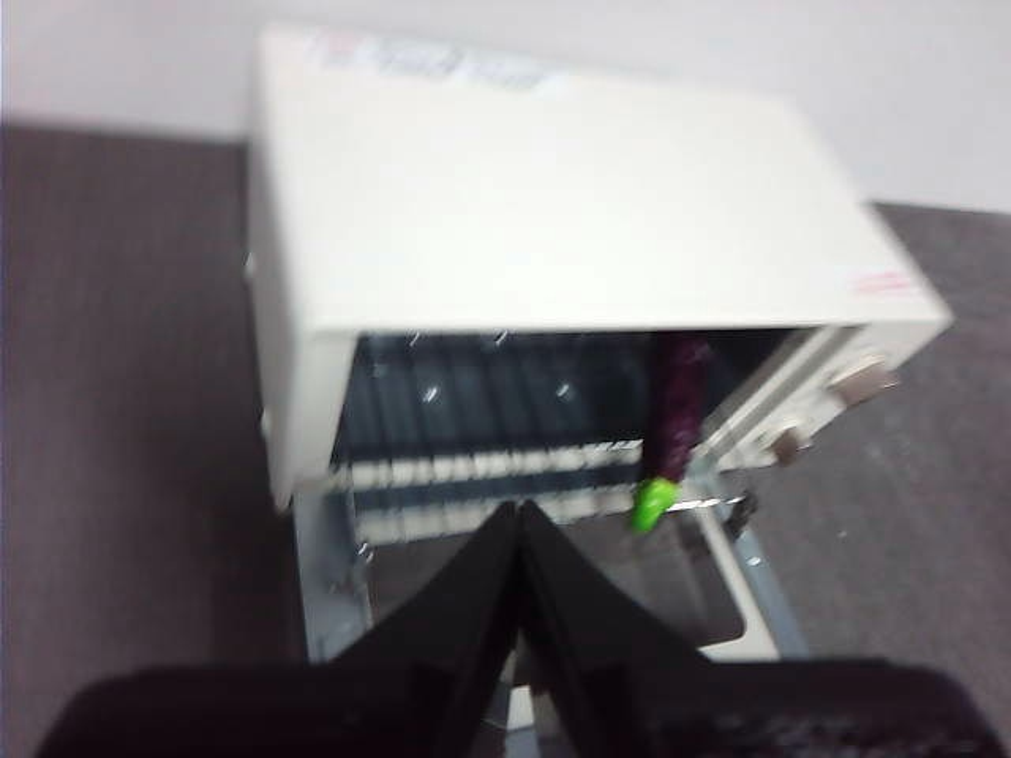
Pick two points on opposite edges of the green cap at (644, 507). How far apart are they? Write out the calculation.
Real span ≈ 3.2 cm
Edges: (631, 523), (668, 480)
Span in pixels = √((668 − 631)² + (523 − 480)²) = 57 px
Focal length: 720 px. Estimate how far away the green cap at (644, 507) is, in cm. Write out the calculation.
Depth = focal length × real span / span in pixels = 720 × 3.2 / 57 = 40.4 cm
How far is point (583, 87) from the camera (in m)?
0.430
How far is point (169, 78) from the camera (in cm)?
55.9
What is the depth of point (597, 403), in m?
0.512
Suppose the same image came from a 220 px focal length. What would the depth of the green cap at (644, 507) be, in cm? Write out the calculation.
Depth = focal length × real span / span in pixels = 220 × 3.2 / 57 = 12.4 cm
